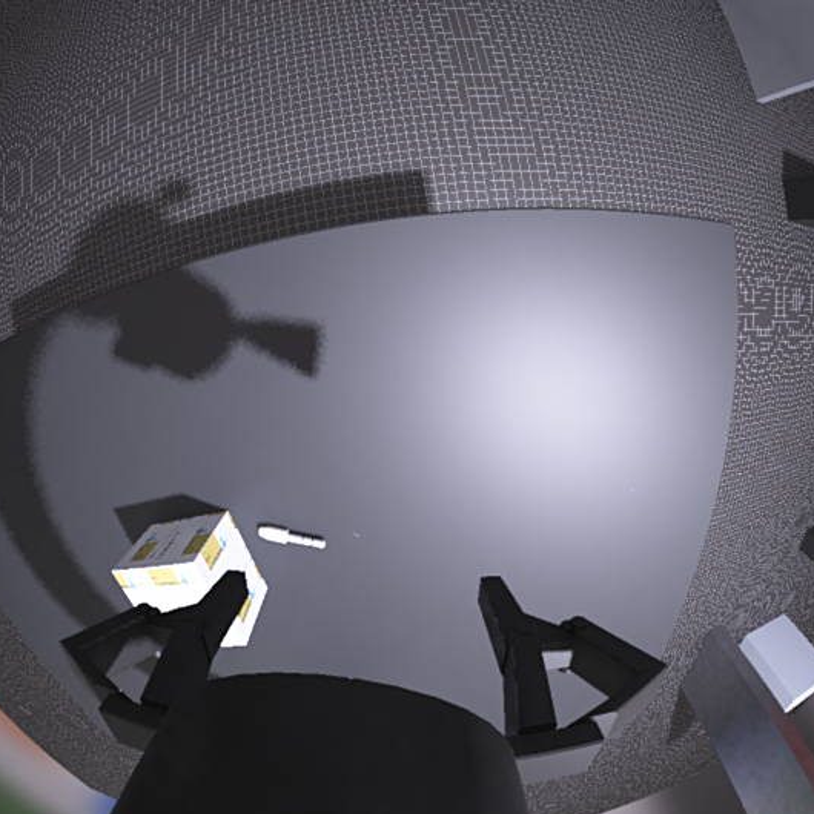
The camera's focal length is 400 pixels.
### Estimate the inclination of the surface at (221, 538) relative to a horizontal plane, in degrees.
90°

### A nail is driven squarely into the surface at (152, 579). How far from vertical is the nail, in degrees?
0°

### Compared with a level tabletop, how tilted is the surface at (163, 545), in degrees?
90°

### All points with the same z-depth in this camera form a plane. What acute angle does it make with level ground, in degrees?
16°

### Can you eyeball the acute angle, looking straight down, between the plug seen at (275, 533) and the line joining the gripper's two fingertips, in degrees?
11°

